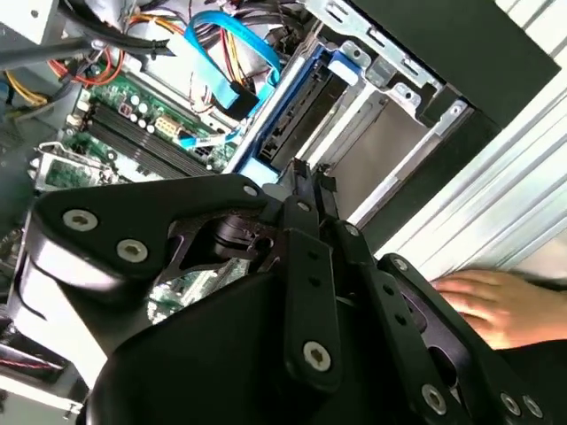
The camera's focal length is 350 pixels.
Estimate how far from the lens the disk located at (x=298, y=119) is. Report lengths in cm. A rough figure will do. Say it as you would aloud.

twenty centimetres

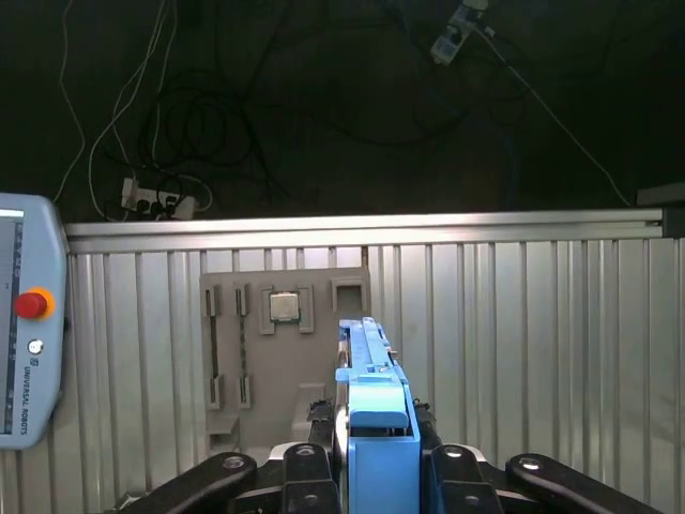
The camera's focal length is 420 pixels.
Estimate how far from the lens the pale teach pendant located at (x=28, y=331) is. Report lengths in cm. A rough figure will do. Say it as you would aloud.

forty-eight centimetres

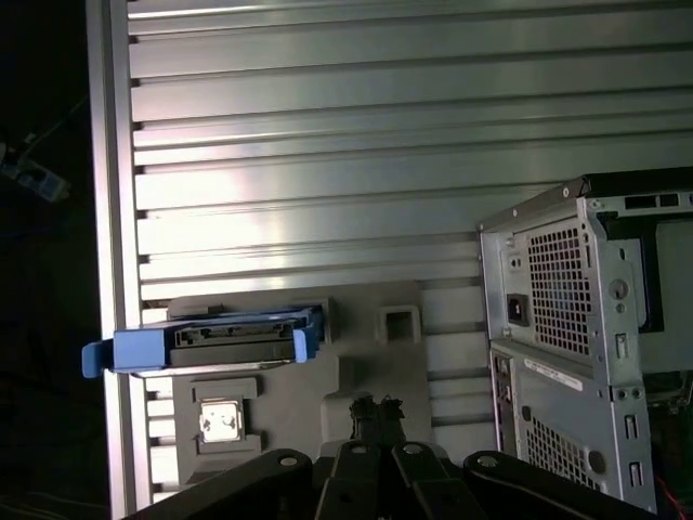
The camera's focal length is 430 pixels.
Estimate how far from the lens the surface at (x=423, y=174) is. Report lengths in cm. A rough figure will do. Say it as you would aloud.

thirty-eight centimetres

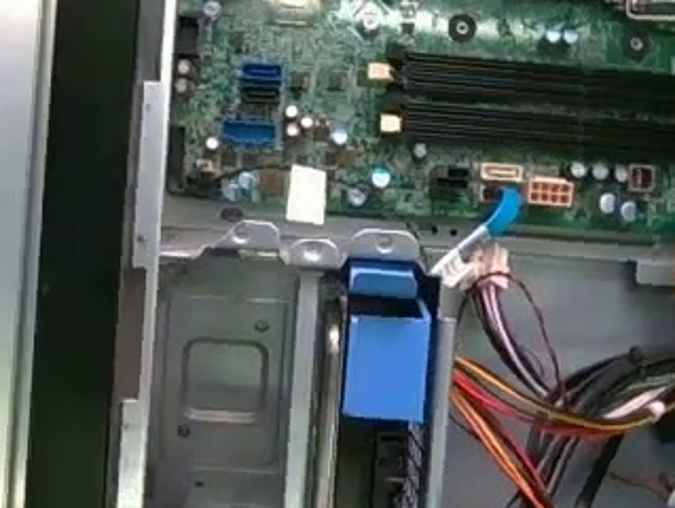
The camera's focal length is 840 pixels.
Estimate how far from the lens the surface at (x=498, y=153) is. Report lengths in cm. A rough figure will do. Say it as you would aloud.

thirty-five centimetres

